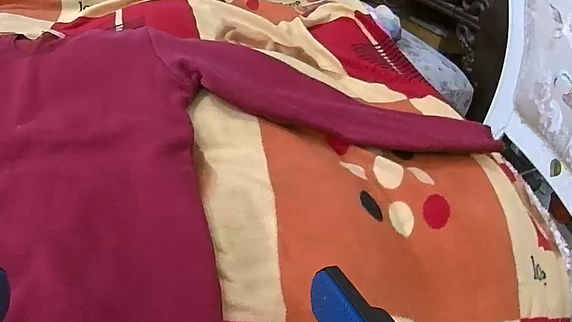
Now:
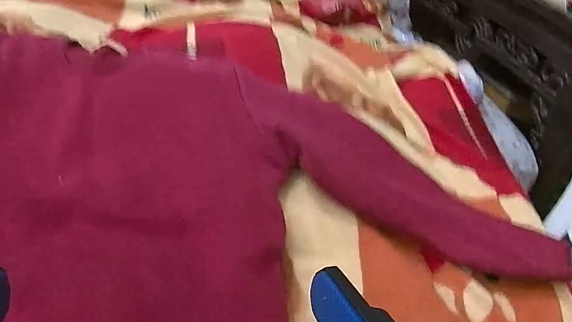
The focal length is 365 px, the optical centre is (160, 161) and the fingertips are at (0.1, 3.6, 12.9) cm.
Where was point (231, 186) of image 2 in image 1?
[148, 108]
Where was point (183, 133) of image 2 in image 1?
[110, 80]
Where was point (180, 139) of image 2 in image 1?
[107, 84]
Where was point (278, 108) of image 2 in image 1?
[183, 51]
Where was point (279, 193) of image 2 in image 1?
[187, 108]
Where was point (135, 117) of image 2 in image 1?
[72, 76]
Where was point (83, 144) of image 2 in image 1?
[34, 104]
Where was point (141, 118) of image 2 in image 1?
[77, 76]
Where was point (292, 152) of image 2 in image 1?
[195, 77]
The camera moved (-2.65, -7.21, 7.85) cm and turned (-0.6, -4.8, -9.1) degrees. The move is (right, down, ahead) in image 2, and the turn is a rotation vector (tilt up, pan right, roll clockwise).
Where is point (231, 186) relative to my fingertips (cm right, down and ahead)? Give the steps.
Same point in image 1: (148, 108)
Lens distortion: small
With the camera's turn undone = (148, 108) rotated by (0.6, 4.8, 9.1) degrees = (187, 105)
Parallax in y = 105 - 186 = -81 px
Pixels from centre = 105 - 161 = -56 px
Depth = (focal length × move down - pixels from centre × move ahead) / parallax = (365 × (-7.21) - (-56) × 7.85) / (-81) = (-2631.65 - (-439.6)) / (-81) = -2192.05 / (-81) = 27.1 cm
Right of the camera = (x - centre x) × depth / focal length = (231 - 160) × 27.1 / 365 = 5.3 cm
Down from the camera = (y - centre y) × depth / focal length = (186 - 161) × 27.1 / 365 = 1.9 cm
From the fingertips = (right, down, depth) - fingertips = (5.3, 1.9, 27.1) - (0.1, 3.6, 12.9) = (5.2, -1.7, 14.2) cm
Between the fingers? no
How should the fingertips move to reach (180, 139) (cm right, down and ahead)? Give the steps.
Same point in image 1: (107, 84)
Lens distortion: small
With the camera's turn undone = (107, 84) rotated by (0.6, 4.8, 9.1) degrees = (151, 76)
Parallax in y = 76 - 139 = -63 px
Pixels from centre = 76 - 161 = -85 px
Depth = (focal length × move down - pixels from centre × move ahead) / parallax = (365 × (-7.21) - (-85) × 7.85) / (-63) = (-2631.65 - (-667.25)) / (-63) = -1964.4 / (-63) = 31.2 cm
Right of the camera = (x - centre x) × depth / focal length = (180 - 160) × 31.2 / 365 = 1.7 cm
Down from the camera = (y - centre y) × depth / focal length = (139 - 161) × 31.2 / 365 = -1.9 cm
From the fingertips = (right, down, depth) - fingertips = (1.7, -1.9, 31.2) - (0.1, 3.6, 12.9) = (1.6, -5.5, 18.3) cm
Between the fingers? no
